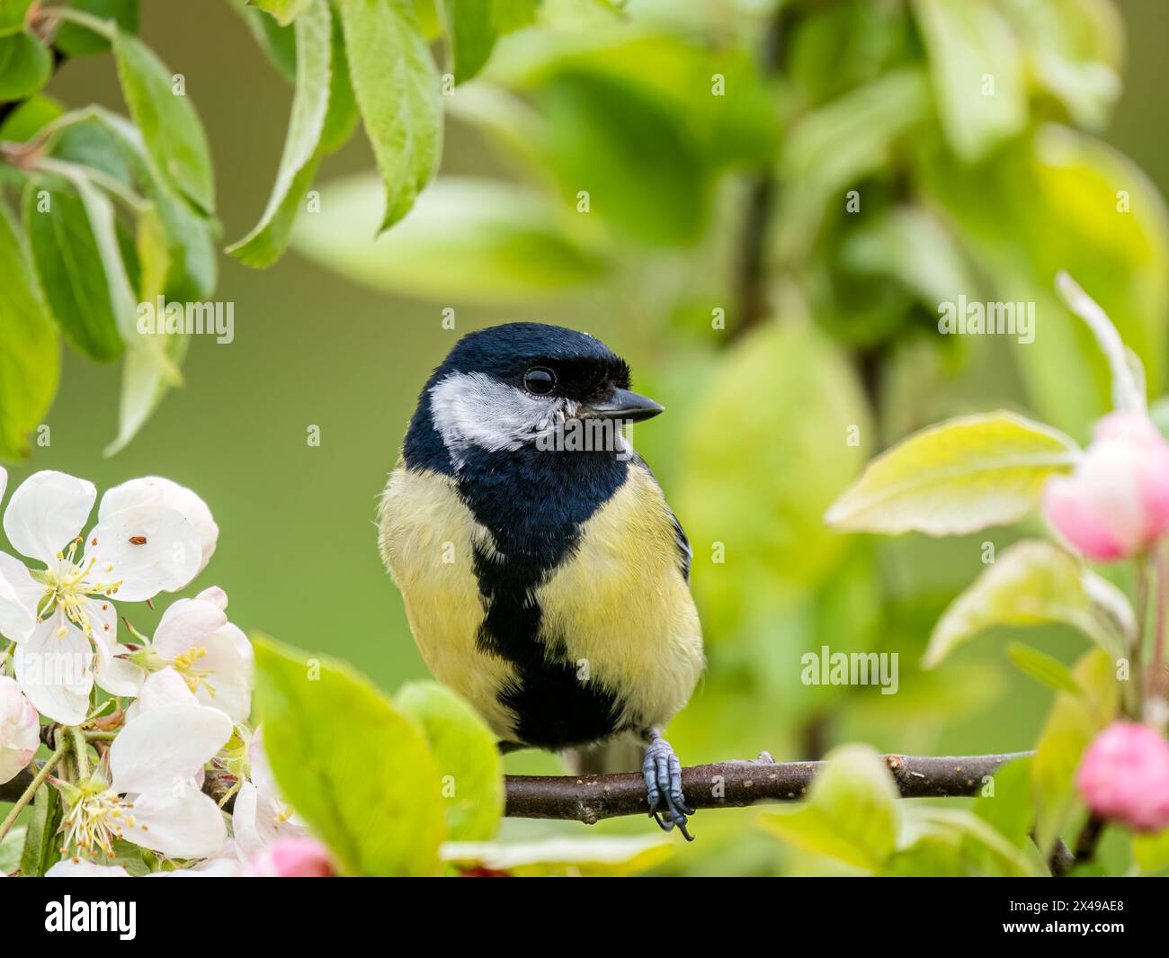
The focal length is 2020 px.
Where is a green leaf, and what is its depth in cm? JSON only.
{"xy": [445, 236], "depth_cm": 44.1}
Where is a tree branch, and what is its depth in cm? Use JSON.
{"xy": [735, 785], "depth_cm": 29.5}
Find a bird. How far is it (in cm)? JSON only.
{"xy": [546, 550], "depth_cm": 35.4}
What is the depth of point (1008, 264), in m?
0.421
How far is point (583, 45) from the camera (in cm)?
41.9
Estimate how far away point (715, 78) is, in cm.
41.5
